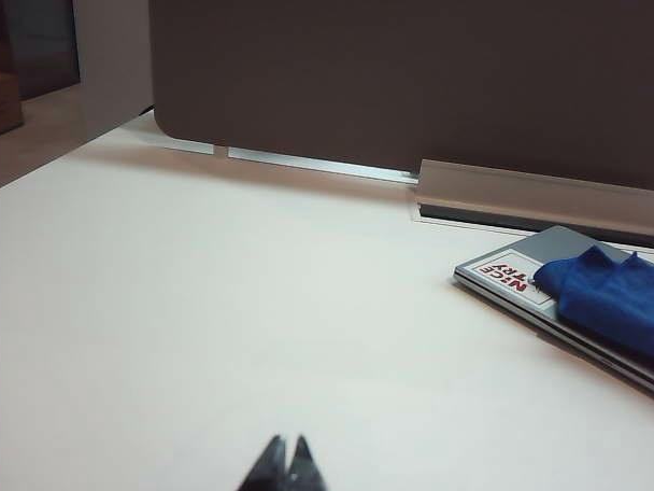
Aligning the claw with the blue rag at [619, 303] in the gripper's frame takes 0.243 m right and 0.152 m down.
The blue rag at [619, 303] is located 0.400 m from the end effector's fingertips.
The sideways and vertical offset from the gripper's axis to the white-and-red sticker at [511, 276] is 0.183 m right and 0.177 m down.
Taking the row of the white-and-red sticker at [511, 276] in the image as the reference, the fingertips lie below it.
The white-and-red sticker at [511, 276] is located 0.446 m from the end effector's fingertips.
